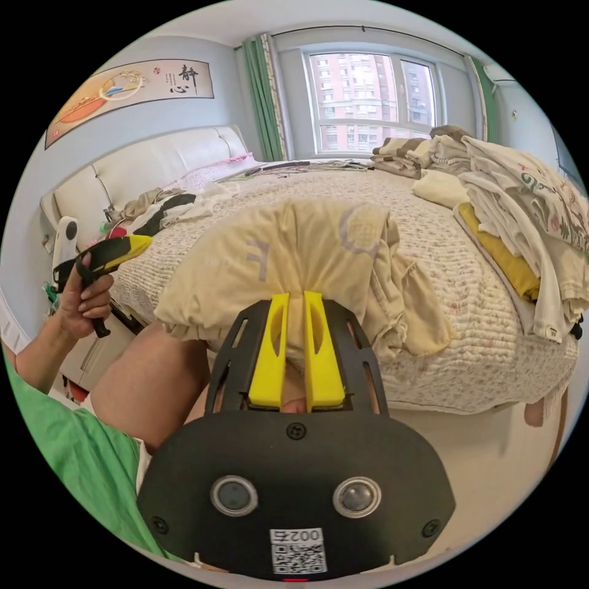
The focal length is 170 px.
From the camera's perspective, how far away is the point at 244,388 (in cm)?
6.2

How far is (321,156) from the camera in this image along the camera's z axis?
6.659 feet

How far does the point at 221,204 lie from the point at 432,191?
0.727 meters

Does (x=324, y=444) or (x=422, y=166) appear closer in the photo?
(x=324, y=444)

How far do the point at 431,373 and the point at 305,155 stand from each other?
117.09 inches

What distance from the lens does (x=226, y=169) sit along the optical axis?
4.475ft

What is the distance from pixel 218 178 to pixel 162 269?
1332 millimetres

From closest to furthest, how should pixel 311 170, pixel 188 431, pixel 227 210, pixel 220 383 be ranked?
pixel 188 431 < pixel 220 383 < pixel 227 210 < pixel 311 170

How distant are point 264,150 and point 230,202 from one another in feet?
7.884

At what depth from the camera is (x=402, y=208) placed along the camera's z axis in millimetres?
340

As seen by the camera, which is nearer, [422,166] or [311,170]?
[422,166]

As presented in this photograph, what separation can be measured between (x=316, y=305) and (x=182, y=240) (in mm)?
469

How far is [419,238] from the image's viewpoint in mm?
249

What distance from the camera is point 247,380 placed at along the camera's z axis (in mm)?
64

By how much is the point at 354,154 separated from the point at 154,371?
289.7cm

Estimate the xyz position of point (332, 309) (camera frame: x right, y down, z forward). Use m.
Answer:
(0.021, 0.006, 0.101)

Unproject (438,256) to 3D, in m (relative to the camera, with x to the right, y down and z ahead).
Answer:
(0.223, -0.066, 0.211)

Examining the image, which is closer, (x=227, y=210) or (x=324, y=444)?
(x=324, y=444)

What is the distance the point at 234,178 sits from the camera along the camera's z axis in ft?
3.611

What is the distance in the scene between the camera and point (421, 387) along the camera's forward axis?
0.184 metres

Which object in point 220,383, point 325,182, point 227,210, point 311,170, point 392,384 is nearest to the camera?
point 220,383

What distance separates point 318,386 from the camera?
0.064m

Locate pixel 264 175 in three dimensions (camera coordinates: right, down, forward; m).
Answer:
(-0.227, -0.860, 1.016)
